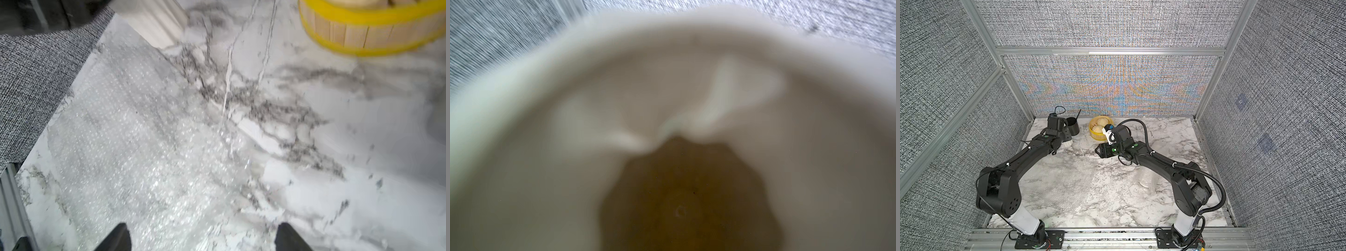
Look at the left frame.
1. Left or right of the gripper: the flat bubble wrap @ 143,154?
Left
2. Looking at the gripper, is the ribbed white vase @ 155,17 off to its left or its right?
Left
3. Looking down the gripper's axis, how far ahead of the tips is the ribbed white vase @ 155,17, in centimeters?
Approximately 18.6 centimeters
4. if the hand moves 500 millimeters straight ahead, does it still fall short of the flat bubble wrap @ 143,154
No
